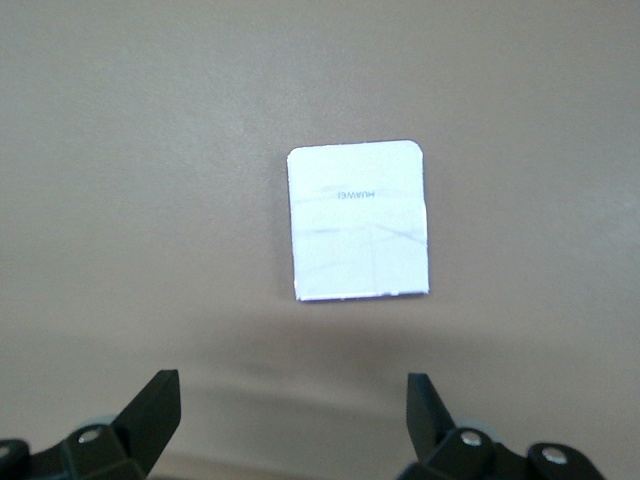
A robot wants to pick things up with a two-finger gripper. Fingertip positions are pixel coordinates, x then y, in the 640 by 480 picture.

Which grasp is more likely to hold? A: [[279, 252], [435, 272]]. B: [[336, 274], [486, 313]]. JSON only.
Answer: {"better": "A", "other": "finger_hits_object"}

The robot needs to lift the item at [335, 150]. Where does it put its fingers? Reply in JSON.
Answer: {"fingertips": [[276, 228], [433, 217]]}

